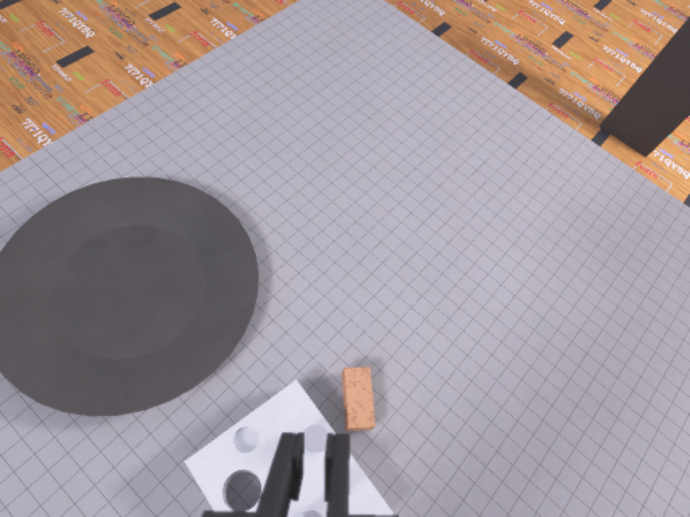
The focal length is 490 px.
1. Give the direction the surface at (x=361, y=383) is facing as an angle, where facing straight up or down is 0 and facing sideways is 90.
0 degrees
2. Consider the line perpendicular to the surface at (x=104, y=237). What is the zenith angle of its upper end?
2 degrees
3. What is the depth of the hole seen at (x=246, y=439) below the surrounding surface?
9 millimeters
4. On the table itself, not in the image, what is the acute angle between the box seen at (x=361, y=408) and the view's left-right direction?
86 degrees
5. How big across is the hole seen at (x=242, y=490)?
31 millimeters
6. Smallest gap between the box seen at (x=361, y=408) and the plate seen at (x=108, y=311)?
100 millimeters
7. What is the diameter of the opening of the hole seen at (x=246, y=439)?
22 millimeters
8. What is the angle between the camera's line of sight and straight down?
28 degrees
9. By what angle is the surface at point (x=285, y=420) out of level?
0 degrees
